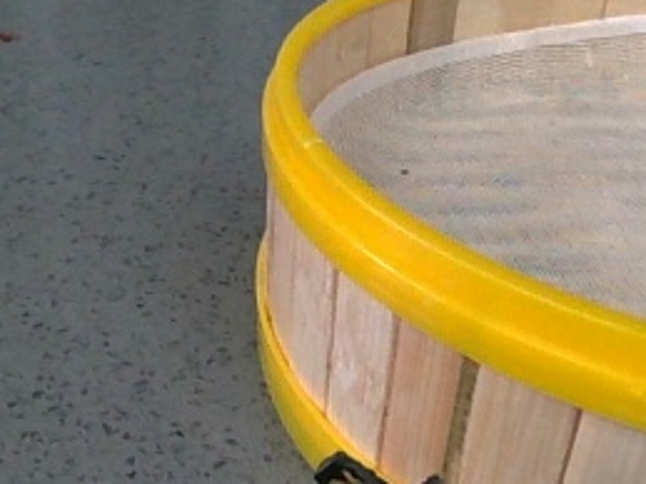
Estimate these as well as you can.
Q1. distance pixel (283,173) and pixel (265,330)
A) 13 millimeters B) 24 millimeters C) 44 millimeters
A1. C) 44 millimeters

Q2. What's the 3D distance pixel (447,128) to pixel (36,185)?
A) 128 millimeters B) 251 millimeters
A2. A) 128 millimeters

Q3. Checking: how far is pixel (265,330) from my camera right now?
A) 107 millimeters B) 224 millimeters C) 992 millimeters D) 472 millimeters
A3. B) 224 millimeters

